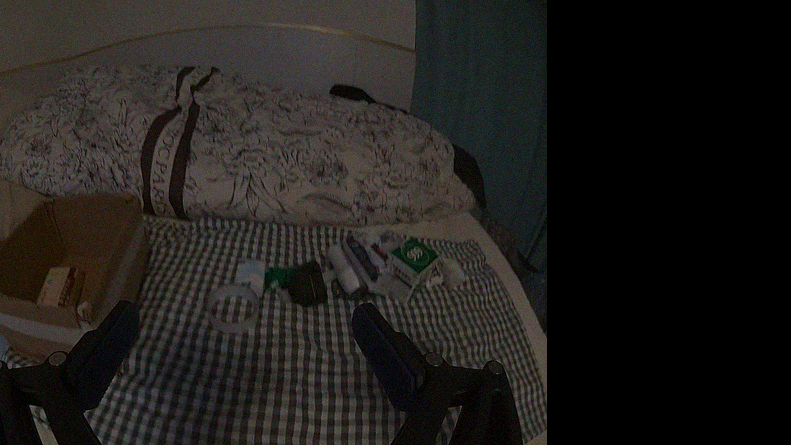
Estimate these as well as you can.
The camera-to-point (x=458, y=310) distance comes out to 39.2 cm.
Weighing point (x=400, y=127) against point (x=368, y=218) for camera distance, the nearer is point (x=368, y=218).
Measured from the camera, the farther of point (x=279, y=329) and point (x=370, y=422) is point (x=279, y=329).
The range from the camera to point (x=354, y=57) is 104.2 cm.
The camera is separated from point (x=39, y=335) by 19.1 cm.
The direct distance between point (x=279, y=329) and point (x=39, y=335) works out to 33.7 cm.
